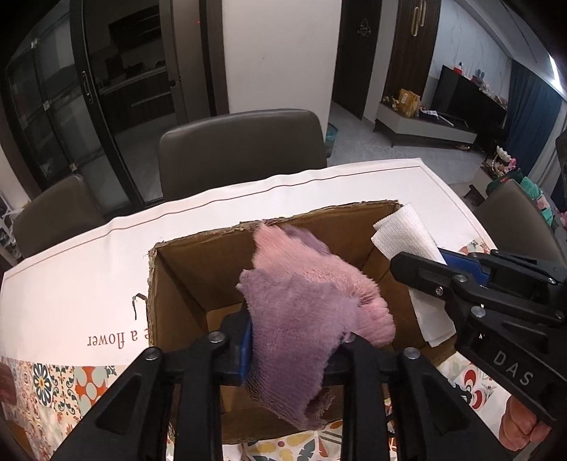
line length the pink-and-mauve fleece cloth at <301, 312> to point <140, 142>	285.8 cm
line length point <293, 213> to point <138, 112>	311.8 cm
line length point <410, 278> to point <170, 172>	45.6 cm
